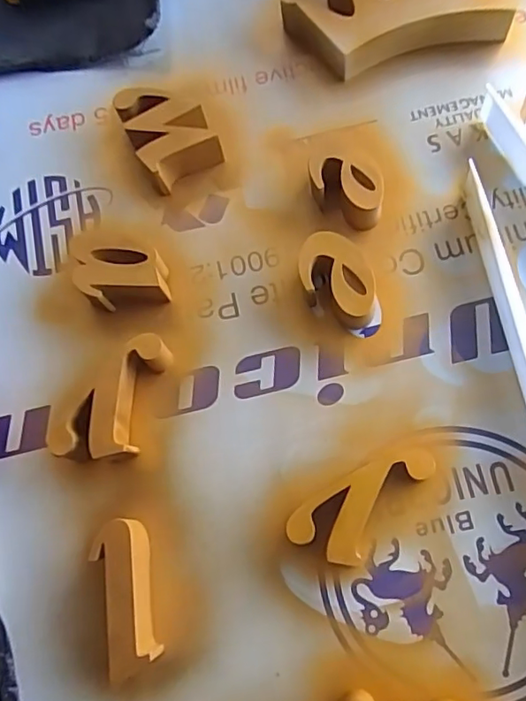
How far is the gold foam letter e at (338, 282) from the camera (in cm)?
53.7
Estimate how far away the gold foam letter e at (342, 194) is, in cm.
56.3
